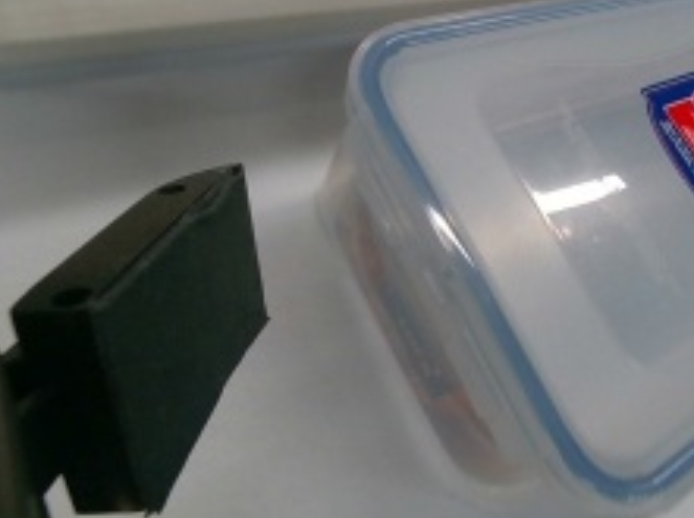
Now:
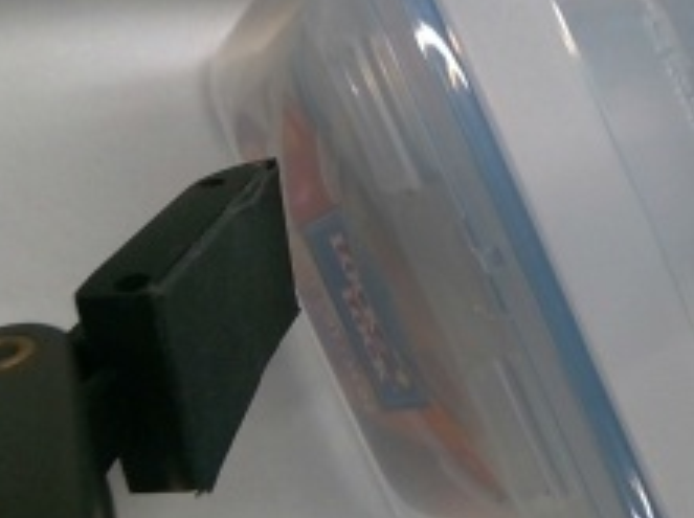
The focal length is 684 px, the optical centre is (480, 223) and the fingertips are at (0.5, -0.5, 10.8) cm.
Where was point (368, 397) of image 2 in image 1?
[424, 391]
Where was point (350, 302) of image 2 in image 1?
[404, 328]
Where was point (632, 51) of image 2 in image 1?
[552, 146]
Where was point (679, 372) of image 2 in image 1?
[581, 334]
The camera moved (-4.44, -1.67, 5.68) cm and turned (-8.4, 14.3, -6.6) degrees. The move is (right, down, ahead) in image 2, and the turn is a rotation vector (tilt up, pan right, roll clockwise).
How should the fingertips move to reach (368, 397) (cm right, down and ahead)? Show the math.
In image 1: (424, 391)
Lens distortion: small
With the camera's turn undone = (424, 391) rotated by (8.4, -14.3, 6.6) degrees = (234, 276)
Parallax in x = 234 - 368 = -134 px
Pixels from centre = 234 - 480 = -246 px
Depth = (focal length · move right - pixels from centre · move ahead) / parallax = (684 · (-4.44) - (-246) · 5.68) / (-134) = (-3036.96 - (-1397.28)) / (-134) = -1639.68 / (-134) = 12.2 cm
Right of the camera = (x - centre x) · depth / focal length = (368 - 480) · 12.2 / 684 = -2.0 cm
Down from the camera = (y - centre y) · depth / focal length = (397 - 223) · 12.2 / 684 = 3.1 cm
Offset = (right, down, depth) - fingertips = (-2.0, 3.1, 12.2) - (0.5, -0.5, 10.8) = (-2.5, 3.6, 1.4) cm
Is that point where the fingertips would close? no
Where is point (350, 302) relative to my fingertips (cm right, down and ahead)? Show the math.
In image 1: (404, 328)
Lens distortion: small
With the camera's turn undone = (404, 328) rotated by (8.4, -14.3, 6.6) degrees = (218, 210)
Parallax in x = 218 - 350 = -132 px
Pixels from centre = 218 - 480 = -262 px
Depth = (focal length · move right - pixels from centre · move ahead) / parallax = (684 · (-4.44) - (-262) · 5.68) / (-132) = (-3036.96 - (-1488.16)) / (-132) = -1548.8 / (-132) = 11.7 cm
Right of the camera = (x - centre x) · depth / focal length = (350 - 480) · 11.7 / 684 = -2.2 cm
Down from the camera = (y - centre y) · depth / focal length = (302 - 223) · 11.7 / 684 = 1.4 cm
Offset = (right, down, depth) - fingertips = (-2.2, 1.4, 11.7) - (0.5, -0.5, 10.8) = (-2.7, 1.9, 0.9) cm
Is that point where the fingertips would close? no
